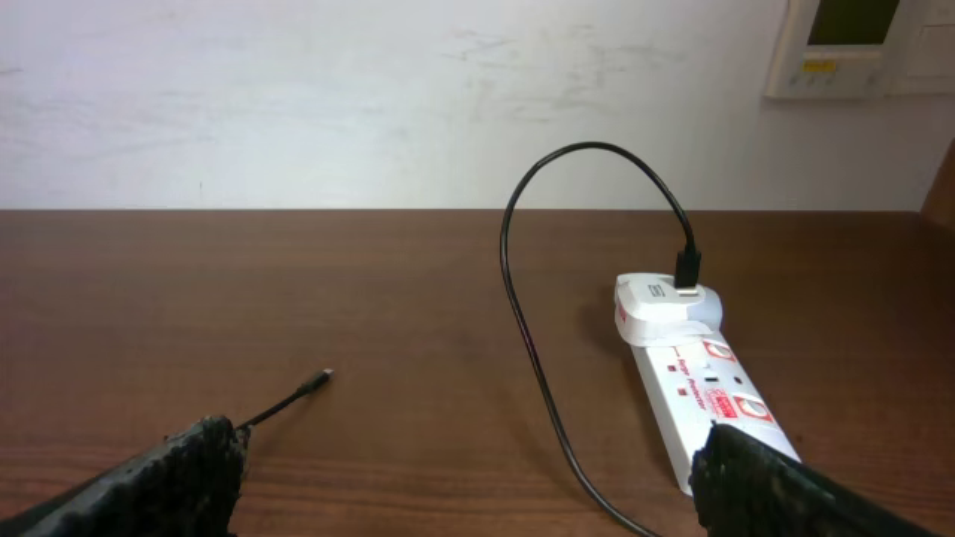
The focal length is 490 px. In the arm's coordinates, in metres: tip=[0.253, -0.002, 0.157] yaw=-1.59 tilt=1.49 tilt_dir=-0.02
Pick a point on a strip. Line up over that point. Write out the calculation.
Strip: at (697, 372)
Spot straight below the gripper: below the picture
Gap right in the picture ≈ 0.145 m
Gap up in the picture ≈ 0.180 m
Picture right, in the arm's axes = (cos(yaw), sin(yaw)) = (cos(-1.59), sin(-1.59)) = (-0.019, -1.000)
Picture up, in the arm's axes = (-sin(yaw), cos(yaw)) = (1.000, -0.019)
Move = gap right × picture right + gap up × picture up = 0.145 × (-0.019, -1.000) + 0.180 × (1.000, -0.019) = (0.177, -0.148) m
Goal = tip + move = (0.253, -0.002) + (0.177, -0.148) = (0.430, -0.150) m
Distance to move = √(0.177² + (-0.148)²) = 0.231 m
Lined up before the move (within 0.02 m)? 0.231 ≥ 0.02, so no
